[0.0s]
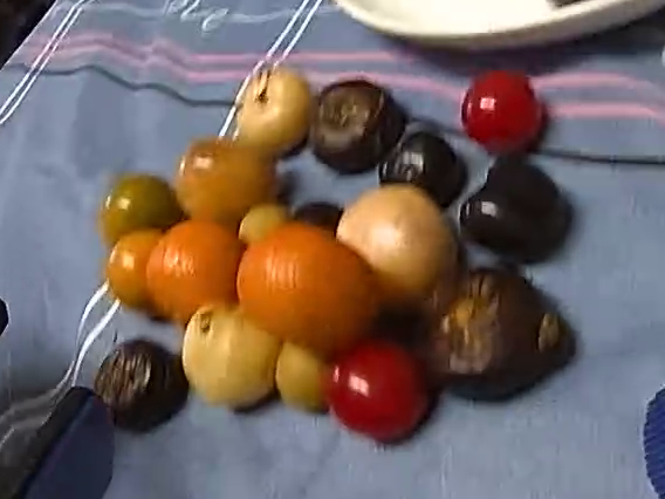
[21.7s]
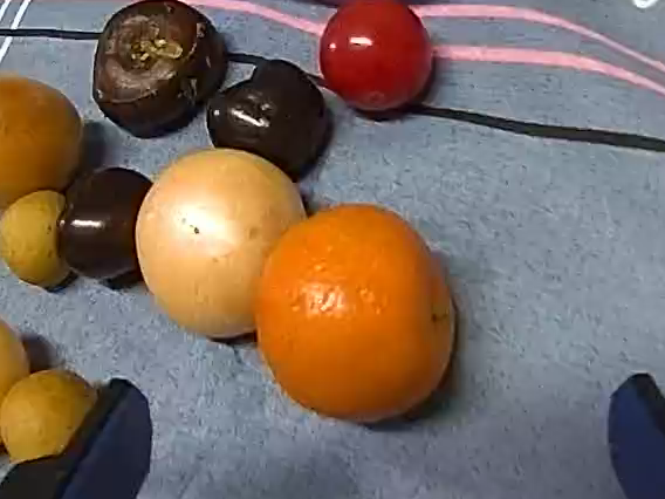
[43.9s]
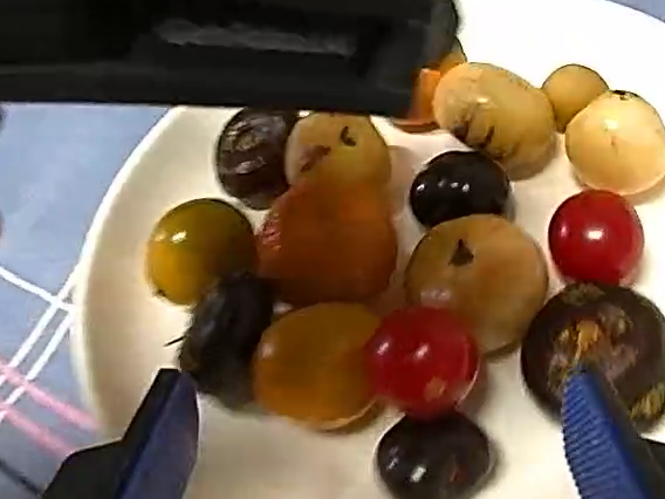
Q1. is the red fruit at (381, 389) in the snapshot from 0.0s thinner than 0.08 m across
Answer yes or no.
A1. Yes

